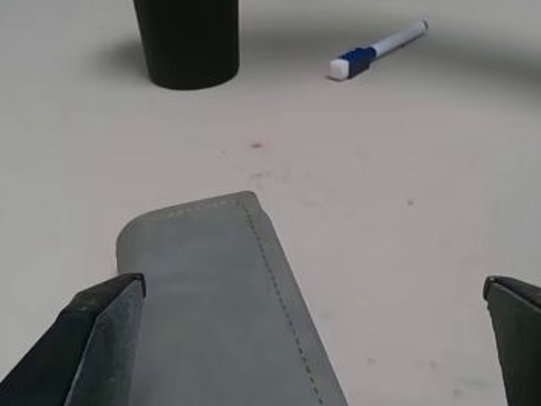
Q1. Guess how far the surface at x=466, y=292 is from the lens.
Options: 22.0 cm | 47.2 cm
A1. 22.0 cm

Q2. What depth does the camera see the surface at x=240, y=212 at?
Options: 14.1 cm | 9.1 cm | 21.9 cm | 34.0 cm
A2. 21.9 cm

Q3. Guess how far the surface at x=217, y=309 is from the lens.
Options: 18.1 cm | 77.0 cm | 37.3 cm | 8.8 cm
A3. 18.1 cm

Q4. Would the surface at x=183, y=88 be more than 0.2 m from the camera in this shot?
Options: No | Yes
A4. Yes

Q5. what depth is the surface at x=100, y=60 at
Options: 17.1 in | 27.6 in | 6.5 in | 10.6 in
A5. 17.1 in

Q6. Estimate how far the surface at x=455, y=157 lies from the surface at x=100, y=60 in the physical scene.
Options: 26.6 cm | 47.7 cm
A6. 26.6 cm

